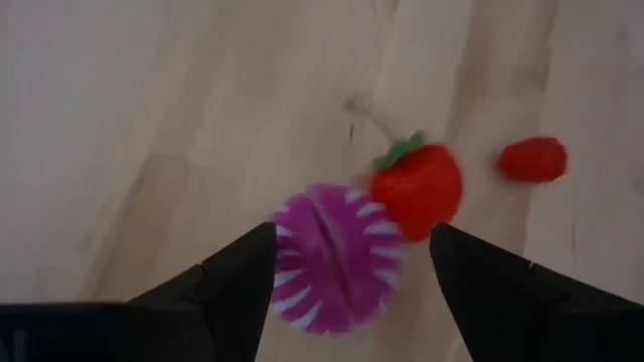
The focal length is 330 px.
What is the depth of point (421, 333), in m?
0.146
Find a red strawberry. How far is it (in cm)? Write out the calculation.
Pixel: (533, 160)
Edges: (532, 138), (532, 181)
Size in pixels = 181 - 138 = 43 px
Actual size: about 2.1 cm
Distance from the camera = focal length * actual size / size in pixels = 330 * 2.1 / 43 = 16.1 cm
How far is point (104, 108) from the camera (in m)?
0.149
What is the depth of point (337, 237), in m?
0.112
